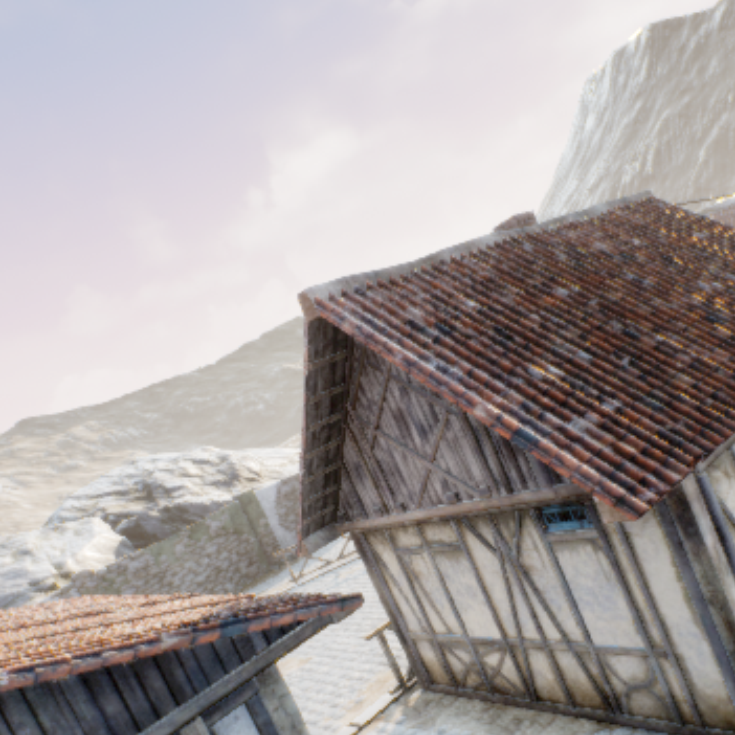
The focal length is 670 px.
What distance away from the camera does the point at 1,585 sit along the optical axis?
23234 mm

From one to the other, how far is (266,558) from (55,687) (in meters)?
22.0

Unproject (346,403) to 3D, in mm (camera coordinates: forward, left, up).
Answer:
(8894, 241, -517)

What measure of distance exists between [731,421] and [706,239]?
5.45 metres

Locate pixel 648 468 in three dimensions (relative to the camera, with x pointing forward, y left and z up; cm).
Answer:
(562, -247, -89)

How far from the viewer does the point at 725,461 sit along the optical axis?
6.22m

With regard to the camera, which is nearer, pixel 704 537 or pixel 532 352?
pixel 704 537

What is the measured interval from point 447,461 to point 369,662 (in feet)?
21.7

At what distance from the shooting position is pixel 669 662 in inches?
253

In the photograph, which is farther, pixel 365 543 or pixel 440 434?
pixel 365 543

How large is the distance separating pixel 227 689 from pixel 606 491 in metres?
3.48

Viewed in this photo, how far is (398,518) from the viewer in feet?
28.8

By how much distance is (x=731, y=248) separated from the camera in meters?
10.5

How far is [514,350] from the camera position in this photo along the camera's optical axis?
7139mm

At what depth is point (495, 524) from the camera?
7795 mm

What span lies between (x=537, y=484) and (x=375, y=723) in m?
5.62

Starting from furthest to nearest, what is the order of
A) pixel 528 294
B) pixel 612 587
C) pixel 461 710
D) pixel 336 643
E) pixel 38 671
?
1. pixel 336 643
2. pixel 461 710
3. pixel 528 294
4. pixel 612 587
5. pixel 38 671

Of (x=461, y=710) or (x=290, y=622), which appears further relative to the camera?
(x=461, y=710)

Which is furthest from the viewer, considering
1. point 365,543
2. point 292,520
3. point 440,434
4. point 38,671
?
point 292,520

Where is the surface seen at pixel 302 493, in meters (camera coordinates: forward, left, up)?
(9.27, 0.87, -1.79)

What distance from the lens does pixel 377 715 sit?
10109 millimetres

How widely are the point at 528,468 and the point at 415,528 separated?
272 centimetres

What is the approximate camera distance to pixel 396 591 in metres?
9.99
